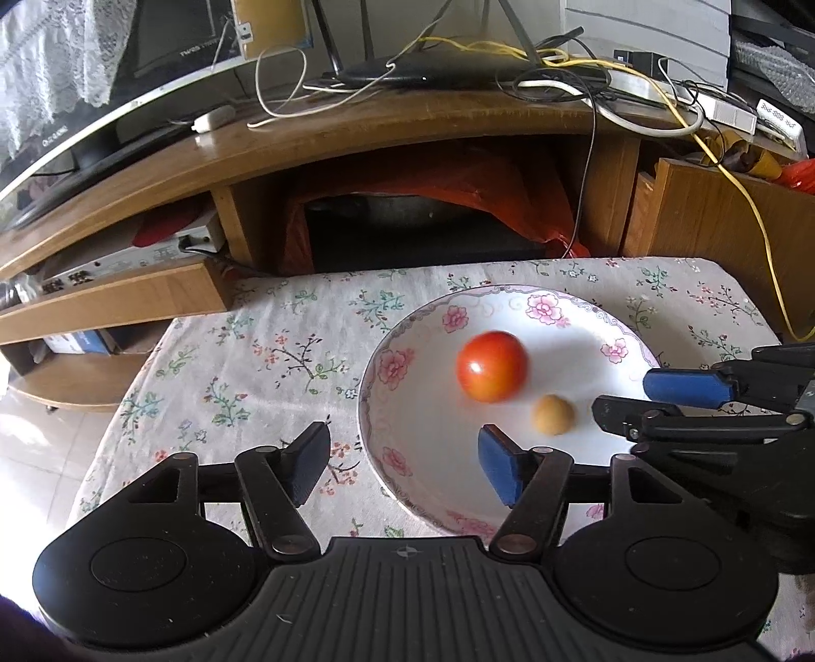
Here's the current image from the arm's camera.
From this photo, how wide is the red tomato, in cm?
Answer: roughly 4.3 cm
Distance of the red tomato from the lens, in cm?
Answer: Maybe 21.1 cm.
